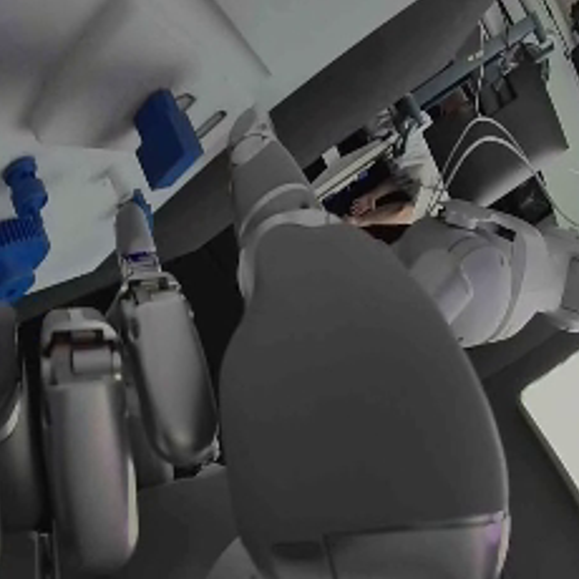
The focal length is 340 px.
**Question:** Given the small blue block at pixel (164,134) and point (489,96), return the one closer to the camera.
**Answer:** The small blue block at pixel (164,134).

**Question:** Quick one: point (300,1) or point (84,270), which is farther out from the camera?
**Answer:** Point (84,270).

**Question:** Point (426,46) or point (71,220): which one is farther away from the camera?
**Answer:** Point (426,46).

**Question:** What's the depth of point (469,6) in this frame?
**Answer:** Approximately 0.291 m.

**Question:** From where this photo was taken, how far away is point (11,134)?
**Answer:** Approximately 0.081 m.

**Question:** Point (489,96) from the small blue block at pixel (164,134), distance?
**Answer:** Approximately 1.532 m.

